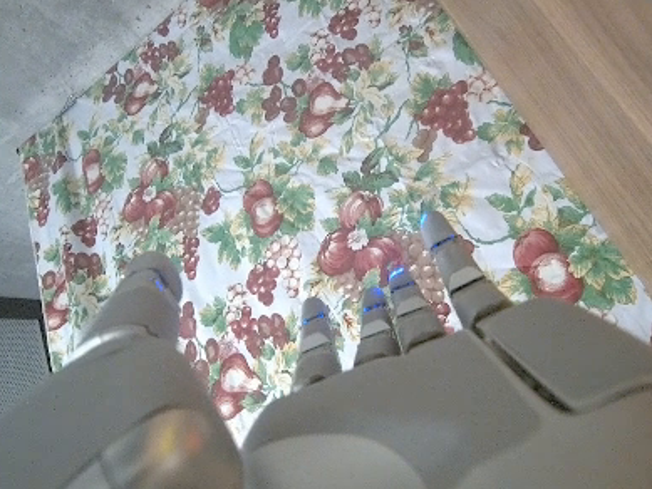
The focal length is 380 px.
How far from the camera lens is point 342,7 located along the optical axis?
2.155ft

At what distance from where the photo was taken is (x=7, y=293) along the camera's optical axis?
140.6cm

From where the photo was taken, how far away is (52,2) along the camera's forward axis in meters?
0.77

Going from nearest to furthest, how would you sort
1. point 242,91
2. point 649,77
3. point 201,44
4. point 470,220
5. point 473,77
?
point 649,77
point 470,220
point 473,77
point 242,91
point 201,44

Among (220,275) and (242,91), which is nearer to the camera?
(220,275)

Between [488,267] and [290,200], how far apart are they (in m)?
0.31

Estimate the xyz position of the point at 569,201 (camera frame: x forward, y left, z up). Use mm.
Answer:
(448, -304, 49)

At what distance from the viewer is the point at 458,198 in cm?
50.1

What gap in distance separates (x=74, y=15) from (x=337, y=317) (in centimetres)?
76.8

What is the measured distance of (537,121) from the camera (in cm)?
45.7

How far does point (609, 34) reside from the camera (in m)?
0.28

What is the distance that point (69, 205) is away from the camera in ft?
2.62

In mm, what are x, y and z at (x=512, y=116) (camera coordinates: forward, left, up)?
(501, -255, 160)

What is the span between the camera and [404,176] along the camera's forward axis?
0.54m

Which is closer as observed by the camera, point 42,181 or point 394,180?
point 394,180

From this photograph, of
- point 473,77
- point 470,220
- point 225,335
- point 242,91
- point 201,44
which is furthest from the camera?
point 201,44

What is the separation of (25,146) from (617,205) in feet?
3.70

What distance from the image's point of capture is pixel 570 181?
1.468 ft

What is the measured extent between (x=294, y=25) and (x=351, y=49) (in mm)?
131

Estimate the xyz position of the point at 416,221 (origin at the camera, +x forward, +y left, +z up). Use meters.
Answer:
(0.514, -0.127, 0.028)

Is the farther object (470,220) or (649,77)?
(470,220)

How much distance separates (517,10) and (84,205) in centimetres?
79.7

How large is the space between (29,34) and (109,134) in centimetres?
21.8
